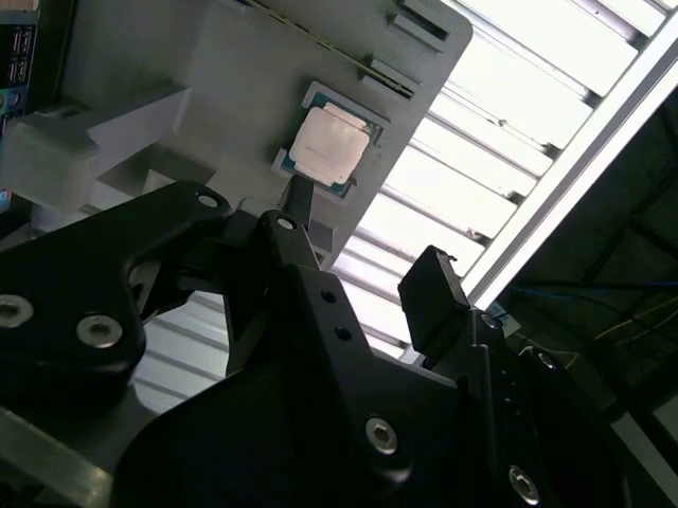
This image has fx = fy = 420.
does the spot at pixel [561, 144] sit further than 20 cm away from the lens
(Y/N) Y.
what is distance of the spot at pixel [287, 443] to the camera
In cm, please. 6.4 cm.
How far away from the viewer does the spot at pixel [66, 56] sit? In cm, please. 25.9 cm.
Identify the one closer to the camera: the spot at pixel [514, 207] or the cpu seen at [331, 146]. The cpu seen at [331, 146].
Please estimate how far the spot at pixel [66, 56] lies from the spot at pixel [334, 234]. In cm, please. 20.8 cm.
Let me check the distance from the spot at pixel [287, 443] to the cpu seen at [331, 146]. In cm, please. 23.0 cm.
